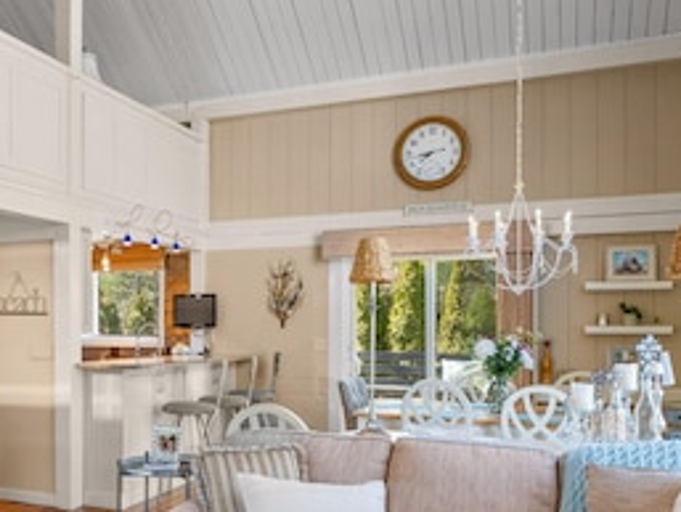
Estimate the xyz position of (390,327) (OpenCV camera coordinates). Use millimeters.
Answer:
(417, 688, 7370)

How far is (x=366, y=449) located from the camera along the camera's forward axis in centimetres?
329

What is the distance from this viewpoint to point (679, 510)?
8.31 feet

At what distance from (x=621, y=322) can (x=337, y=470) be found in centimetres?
420

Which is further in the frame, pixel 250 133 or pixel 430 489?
pixel 250 133

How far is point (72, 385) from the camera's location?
5331 millimetres

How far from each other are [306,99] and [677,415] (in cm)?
409

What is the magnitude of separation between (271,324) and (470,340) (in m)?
1.83

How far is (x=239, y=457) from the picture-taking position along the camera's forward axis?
3089 mm

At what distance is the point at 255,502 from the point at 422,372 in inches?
175

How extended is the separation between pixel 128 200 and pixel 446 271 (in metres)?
2.91

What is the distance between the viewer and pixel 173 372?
628 centimetres

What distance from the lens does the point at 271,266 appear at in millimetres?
7588

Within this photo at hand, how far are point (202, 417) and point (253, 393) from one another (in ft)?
2.62

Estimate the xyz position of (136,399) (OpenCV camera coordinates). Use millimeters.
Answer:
(-1581, 1104, 5723)

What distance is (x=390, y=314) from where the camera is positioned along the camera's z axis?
7.38 metres

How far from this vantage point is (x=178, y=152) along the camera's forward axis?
7237 mm

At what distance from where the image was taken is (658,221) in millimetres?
6808

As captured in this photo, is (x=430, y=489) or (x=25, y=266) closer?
(x=430, y=489)

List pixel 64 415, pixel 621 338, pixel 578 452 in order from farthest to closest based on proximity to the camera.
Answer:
pixel 621 338 → pixel 64 415 → pixel 578 452

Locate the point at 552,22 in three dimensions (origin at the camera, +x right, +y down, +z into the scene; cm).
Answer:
(159, -180, 686)

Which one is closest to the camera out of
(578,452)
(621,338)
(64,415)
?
(578,452)

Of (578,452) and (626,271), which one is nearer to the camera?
(578,452)
